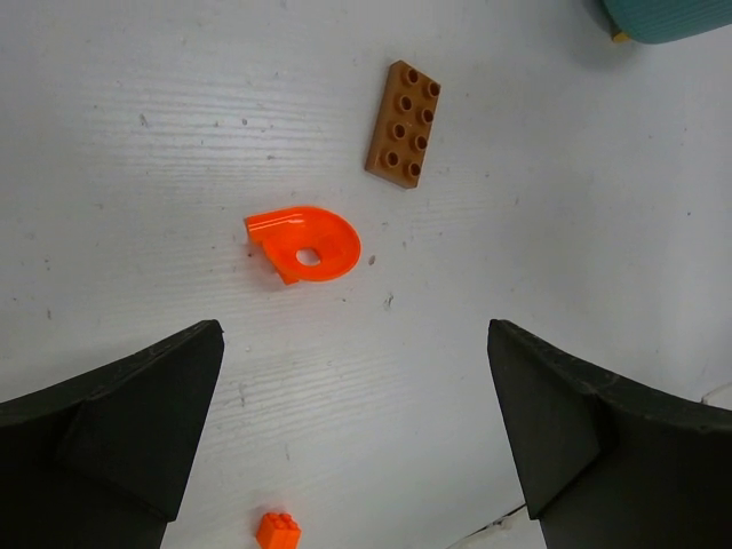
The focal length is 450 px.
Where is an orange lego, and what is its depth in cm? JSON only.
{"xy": [278, 532], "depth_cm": 22.2}
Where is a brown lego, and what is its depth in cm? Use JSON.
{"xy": [400, 140], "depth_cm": 24.8}
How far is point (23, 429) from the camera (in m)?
0.066
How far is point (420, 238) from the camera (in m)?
0.274
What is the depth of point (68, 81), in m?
0.173
